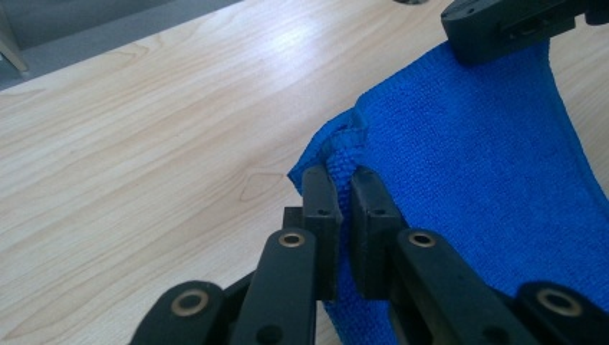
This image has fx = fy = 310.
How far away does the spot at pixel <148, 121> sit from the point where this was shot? approximately 219 mm
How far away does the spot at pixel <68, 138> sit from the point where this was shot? approximately 210 mm
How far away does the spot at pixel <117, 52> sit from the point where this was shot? approximately 259 mm
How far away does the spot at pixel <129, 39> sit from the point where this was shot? approximately 1192 mm
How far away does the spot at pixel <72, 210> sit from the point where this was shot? approximately 182 mm
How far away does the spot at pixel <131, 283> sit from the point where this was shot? approximately 161 mm
